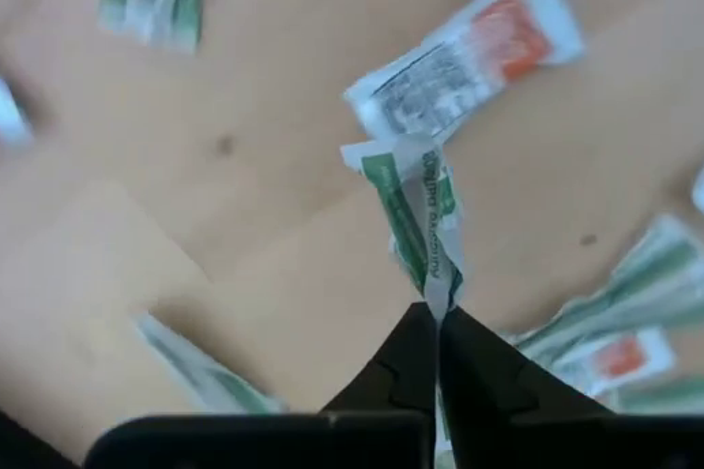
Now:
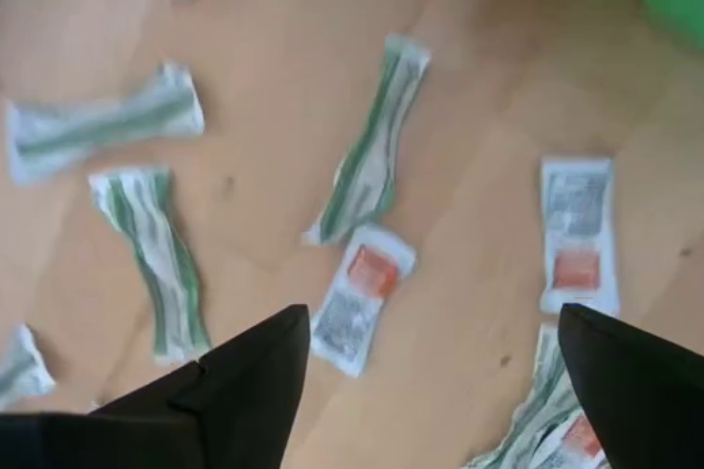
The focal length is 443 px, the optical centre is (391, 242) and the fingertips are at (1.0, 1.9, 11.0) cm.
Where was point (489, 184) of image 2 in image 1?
out of view
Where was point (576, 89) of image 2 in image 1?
out of view
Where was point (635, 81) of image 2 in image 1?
out of view
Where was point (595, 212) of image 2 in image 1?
out of view
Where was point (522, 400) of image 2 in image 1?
[585, 293]
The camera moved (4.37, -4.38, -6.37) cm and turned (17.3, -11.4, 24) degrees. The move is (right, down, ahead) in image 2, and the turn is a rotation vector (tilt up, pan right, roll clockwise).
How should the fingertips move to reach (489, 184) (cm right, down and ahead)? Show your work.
In image 1: out of view, so can't triangulate
Depth ≈ 17.4 cm
Right of the camera = (x - centre x) × depth / focal length = (489 - 391) × 17.4 / 443 = 3.8 cm
Down from the camera = (y - centre y) × depth / focal length = (184 - 242) × 17.4 / 443 = -2.3 cm
From the fingertips = (right, down, depth) - fingertips = (3.8, -2.3, 17.4) - (1.0, 1.9, 11.0) = (2.8, -4.2, 6.4) cm
Is that point where the fingertips would close? no
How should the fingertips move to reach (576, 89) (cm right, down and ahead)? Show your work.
In image 1: out of view, so can't triangulate
Depth ≈ 16.6 cm
Right of the camera = (x - centre x) × depth / focal length = (576 - 391) × 16.6 / 443 = 6.9 cm
Down from the camera = (y - centre y) × depth / focal length = (89 - 242) × 16.6 / 443 = -5.7 cm
From the fingertips = (right, down, depth) - fingertips = (6.9, -5.7, 16.6) - (1.0, 1.9, 11.0) = (5.9, -7.6, 5.6) cm
Is that point where the fingertips would close? no
